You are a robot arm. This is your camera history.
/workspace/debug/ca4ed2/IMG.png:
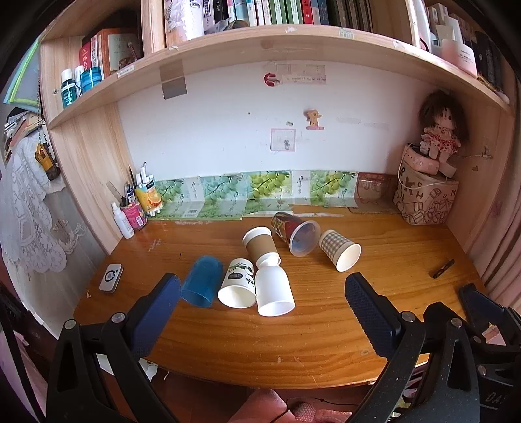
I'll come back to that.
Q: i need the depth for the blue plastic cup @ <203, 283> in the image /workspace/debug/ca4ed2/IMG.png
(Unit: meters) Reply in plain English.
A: 0.361 metres or so.
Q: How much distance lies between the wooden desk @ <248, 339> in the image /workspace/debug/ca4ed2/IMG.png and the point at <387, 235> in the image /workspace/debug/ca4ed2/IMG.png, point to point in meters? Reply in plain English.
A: I'd say 0.444 metres.
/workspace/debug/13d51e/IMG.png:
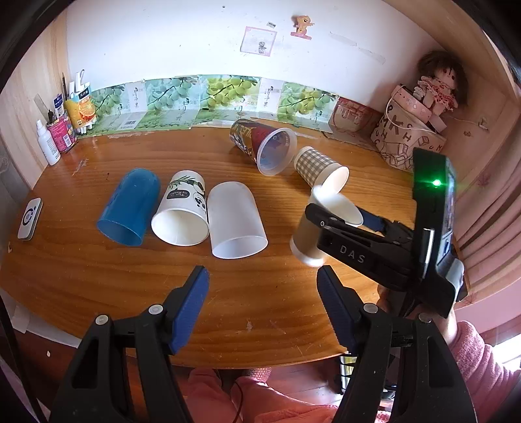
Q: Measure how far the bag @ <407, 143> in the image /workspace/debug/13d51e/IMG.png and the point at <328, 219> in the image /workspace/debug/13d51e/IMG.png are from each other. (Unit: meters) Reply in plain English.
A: It comes to 0.440 metres.
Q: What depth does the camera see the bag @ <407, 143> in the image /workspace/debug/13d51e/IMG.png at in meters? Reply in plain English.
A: It's roughly 0.399 metres from the lens.
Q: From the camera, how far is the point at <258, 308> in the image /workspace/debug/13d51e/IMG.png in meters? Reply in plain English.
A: Somewhere near 0.224 metres.
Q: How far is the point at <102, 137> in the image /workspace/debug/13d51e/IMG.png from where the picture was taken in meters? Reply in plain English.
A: It's 0.356 metres away.
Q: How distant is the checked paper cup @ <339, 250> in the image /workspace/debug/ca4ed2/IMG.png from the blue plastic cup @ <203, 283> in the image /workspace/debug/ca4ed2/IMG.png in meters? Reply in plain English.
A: ~0.281 metres
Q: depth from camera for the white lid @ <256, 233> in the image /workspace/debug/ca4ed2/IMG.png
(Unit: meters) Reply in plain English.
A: Around 0.447 metres.
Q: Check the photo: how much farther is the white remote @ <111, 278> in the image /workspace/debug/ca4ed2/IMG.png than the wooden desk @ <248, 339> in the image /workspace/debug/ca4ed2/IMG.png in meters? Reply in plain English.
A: It's 0.099 metres farther away.
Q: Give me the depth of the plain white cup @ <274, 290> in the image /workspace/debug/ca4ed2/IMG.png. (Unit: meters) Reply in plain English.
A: 0.338 metres from the camera.
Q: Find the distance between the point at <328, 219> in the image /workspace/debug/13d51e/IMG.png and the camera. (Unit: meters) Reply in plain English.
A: Close to 0.177 metres.
